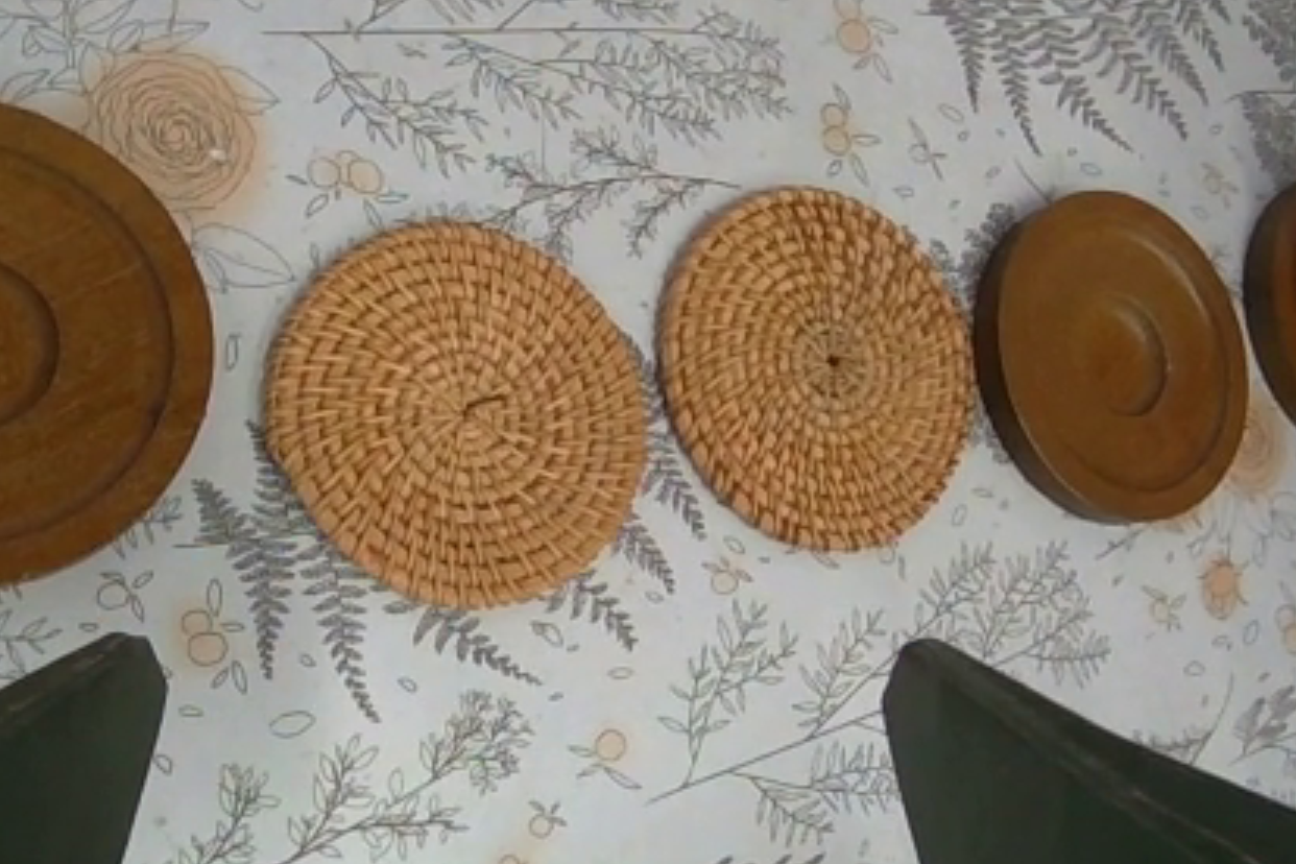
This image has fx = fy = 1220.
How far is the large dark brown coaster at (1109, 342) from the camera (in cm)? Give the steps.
Actual size ≈ 10.5 cm
Edge pixels: (1087, 196), (1133, 518)
Size in pixels = √((1133 - 1087)² + (518 - 196)²) = 325 px
Distance from the camera = focal length · actual size / size in pixels = 1220 · 10.5 / 325 = 39.4 cm
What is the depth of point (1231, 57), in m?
0.446
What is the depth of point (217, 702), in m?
0.282
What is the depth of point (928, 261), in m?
0.372
